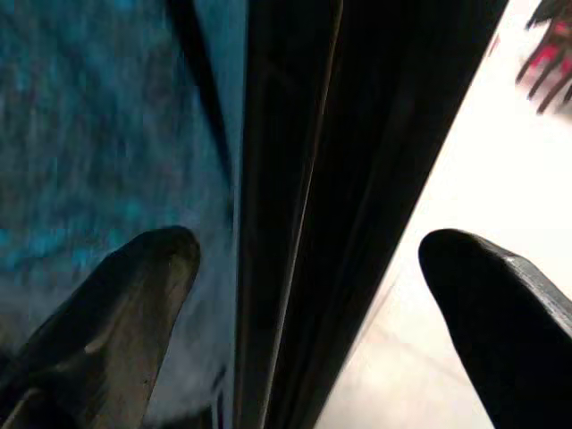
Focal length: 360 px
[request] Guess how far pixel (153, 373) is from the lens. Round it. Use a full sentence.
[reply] Along the camera's viewing axis, pixel (153, 373) is 8 centimeters out.
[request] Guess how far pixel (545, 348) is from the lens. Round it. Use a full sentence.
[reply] Along the camera's viewing axis, pixel (545, 348) is 6 centimeters out.
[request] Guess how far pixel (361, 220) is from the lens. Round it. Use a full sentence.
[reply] Along the camera's viewing axis, pixel (361, 220) is 13 centimeters out.
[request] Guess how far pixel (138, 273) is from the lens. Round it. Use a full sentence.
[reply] Along the camera's viewing axis, pixel (138, 273) is 7 centimeters out.
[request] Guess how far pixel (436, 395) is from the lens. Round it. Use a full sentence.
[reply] Along the camera's viewing axis, pixel (436, 395) is 83 centimeters out.
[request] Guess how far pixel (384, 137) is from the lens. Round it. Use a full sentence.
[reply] Along the camera's viewing axis, pixel (384, 137) is 10 centimeters out.
